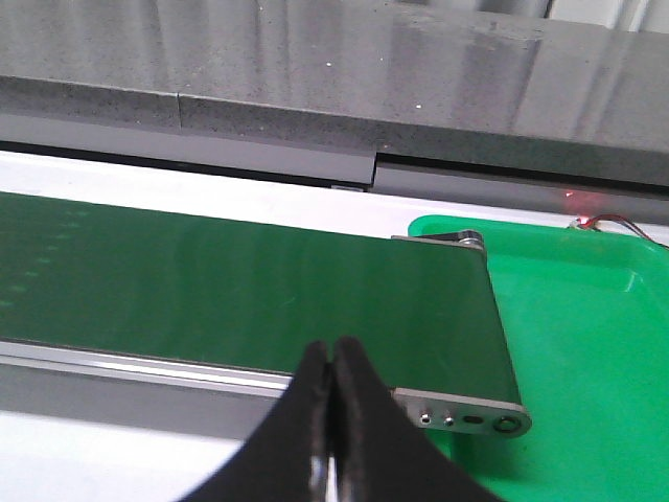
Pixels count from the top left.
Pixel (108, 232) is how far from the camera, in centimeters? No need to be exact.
40 cm

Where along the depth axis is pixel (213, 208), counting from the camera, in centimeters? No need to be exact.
57 cm

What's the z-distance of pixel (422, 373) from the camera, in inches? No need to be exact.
12 in

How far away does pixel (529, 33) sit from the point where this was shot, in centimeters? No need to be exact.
95 cm

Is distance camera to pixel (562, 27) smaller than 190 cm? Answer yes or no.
yes

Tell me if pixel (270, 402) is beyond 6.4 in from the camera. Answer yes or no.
yes

